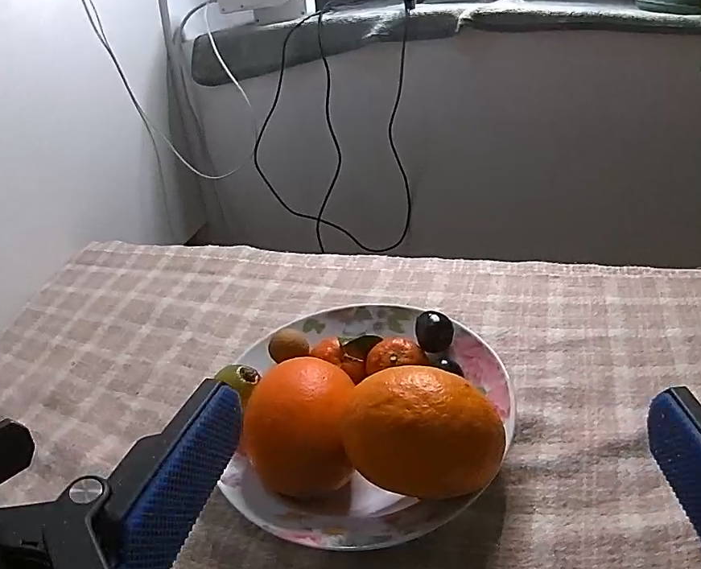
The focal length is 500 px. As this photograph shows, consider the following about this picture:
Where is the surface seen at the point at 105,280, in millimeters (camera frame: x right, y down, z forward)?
(-273, 0, 502)

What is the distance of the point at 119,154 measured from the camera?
25.71 inches

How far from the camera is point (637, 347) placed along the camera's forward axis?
1.008ft

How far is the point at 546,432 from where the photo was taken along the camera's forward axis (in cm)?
26.9

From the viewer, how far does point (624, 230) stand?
2.109 ft

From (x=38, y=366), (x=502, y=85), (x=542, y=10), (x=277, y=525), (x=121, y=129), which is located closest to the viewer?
(x=277, y=525)

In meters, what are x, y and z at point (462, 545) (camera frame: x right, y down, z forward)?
(0.051, 0.133, 0.222)

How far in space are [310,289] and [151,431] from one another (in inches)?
7.28

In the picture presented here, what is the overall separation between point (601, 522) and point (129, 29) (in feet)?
2.592

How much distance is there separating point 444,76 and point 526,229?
255mm

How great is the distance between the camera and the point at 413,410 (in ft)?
0.629

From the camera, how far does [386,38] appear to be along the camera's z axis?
59.1 centimetres

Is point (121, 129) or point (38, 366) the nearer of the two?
point (38, 366)

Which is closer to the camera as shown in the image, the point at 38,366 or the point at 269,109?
the point at 38,366

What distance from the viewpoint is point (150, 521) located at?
7.5 cm

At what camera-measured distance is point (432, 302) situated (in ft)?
1.293

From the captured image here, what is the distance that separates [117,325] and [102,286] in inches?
3.39
